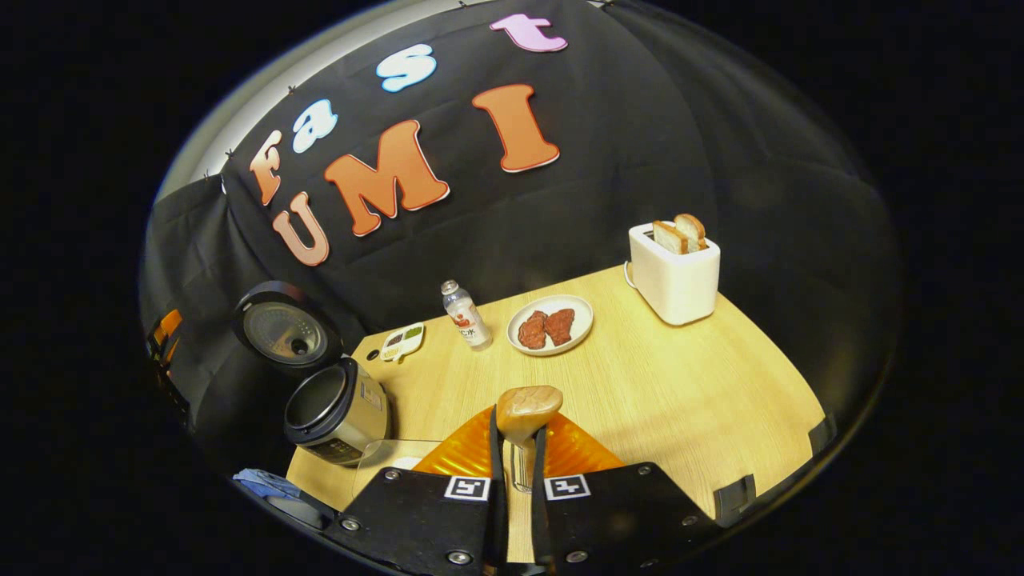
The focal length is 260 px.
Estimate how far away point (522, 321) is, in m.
0.63
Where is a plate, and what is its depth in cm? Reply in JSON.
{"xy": [549, 305], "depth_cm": 64.5}
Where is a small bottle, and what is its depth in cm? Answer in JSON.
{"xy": [457, 301], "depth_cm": 54.2}
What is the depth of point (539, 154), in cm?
57.6
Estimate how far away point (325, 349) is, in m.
0.43
